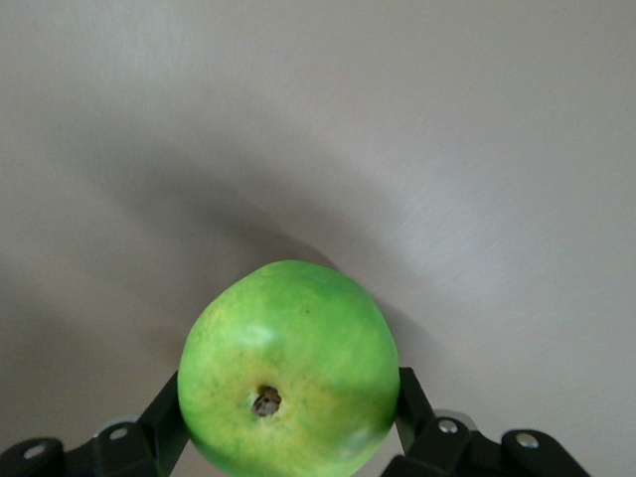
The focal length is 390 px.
Who's farther from the camera here, pixel (527,188) or pixel (265,461)? Answer: pixel (527,188)
Find the distance between the apple seen at (288,369) and the camera. Answer: 116 mm
